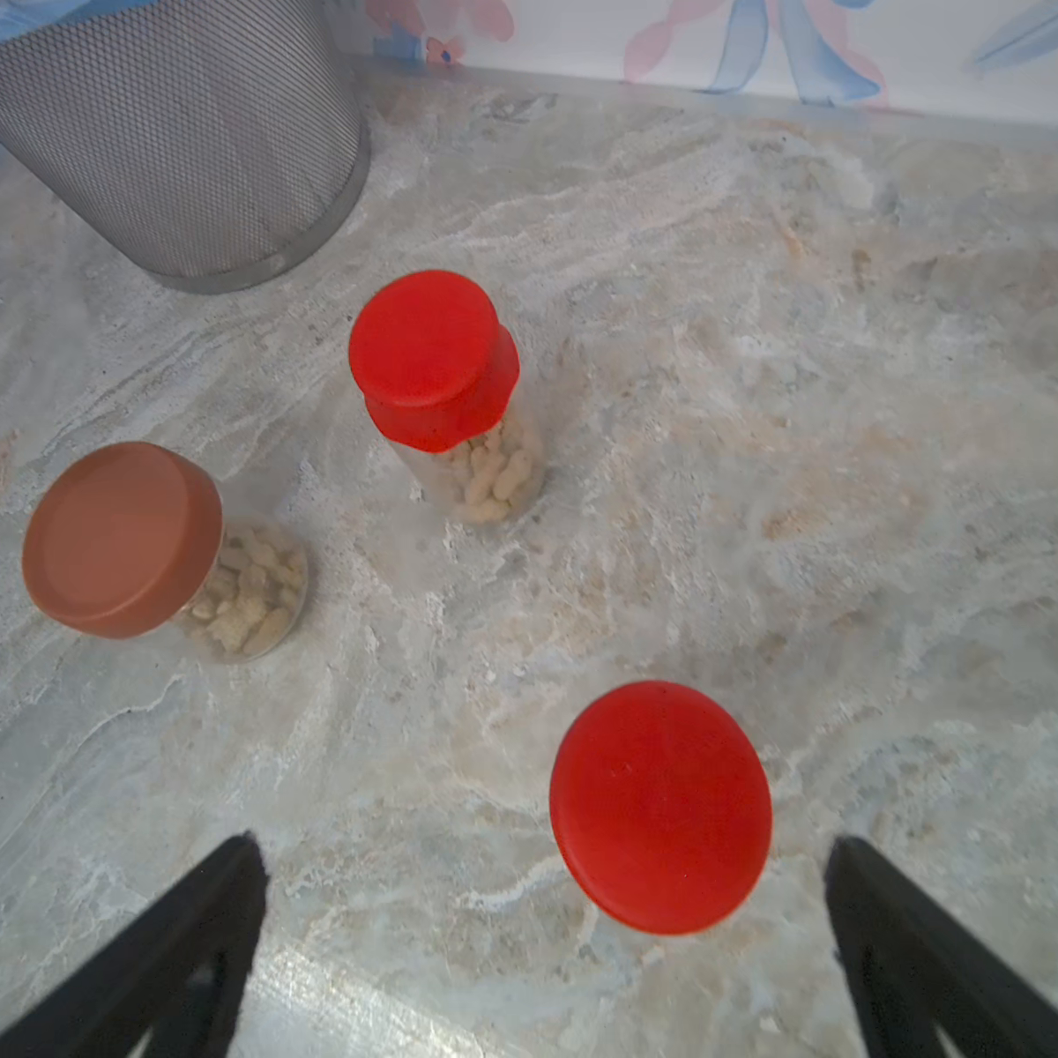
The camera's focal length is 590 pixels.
Query: What does the brown lid @ (122, 534) measure across?
Result: 85 millimeters.
Query: Need depth of the brown lid @ (122, 534) from the camera.
Result: 262 millimeters.
